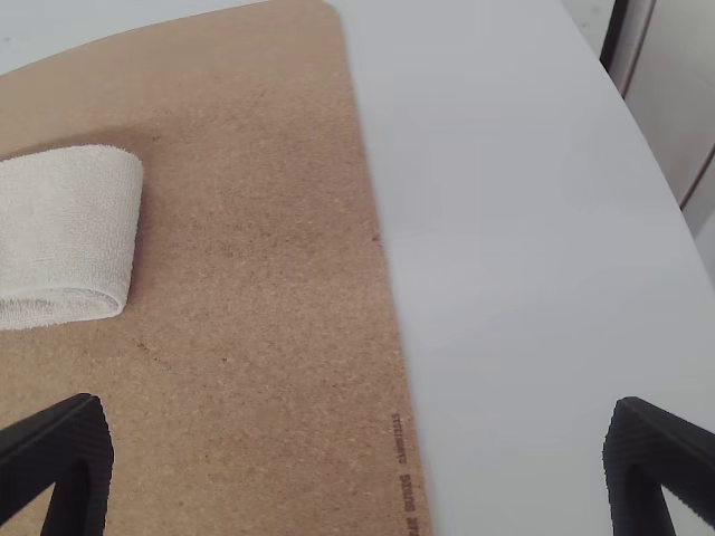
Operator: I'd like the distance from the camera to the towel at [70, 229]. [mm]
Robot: 291mm
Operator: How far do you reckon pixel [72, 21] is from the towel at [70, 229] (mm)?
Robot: 283mm
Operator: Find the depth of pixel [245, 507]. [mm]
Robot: 246mm
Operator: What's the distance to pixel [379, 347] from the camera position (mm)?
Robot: 282mm
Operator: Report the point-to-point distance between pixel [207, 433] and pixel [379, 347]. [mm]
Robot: 89mm
